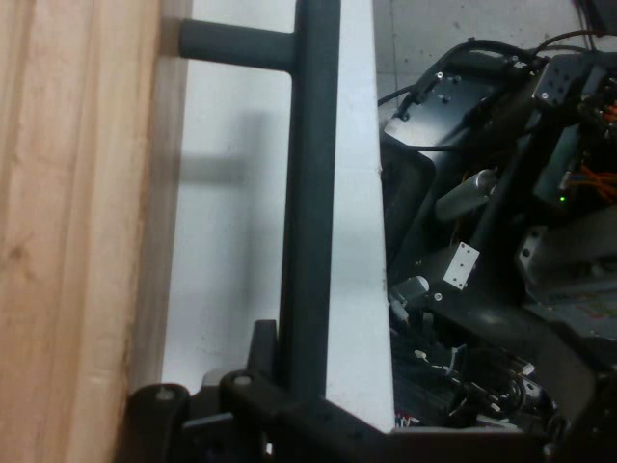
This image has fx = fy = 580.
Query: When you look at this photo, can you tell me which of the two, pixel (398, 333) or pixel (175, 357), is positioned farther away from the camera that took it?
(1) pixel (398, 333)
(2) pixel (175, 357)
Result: (1) pixel (398, 333)
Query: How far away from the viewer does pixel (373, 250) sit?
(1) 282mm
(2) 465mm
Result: (1) 282mm
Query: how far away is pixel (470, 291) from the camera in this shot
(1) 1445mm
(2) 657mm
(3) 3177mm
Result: (2) 657mm
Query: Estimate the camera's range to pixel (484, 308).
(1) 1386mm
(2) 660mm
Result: (2) 660mm
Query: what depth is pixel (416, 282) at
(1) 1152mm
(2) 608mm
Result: (2) 608mm
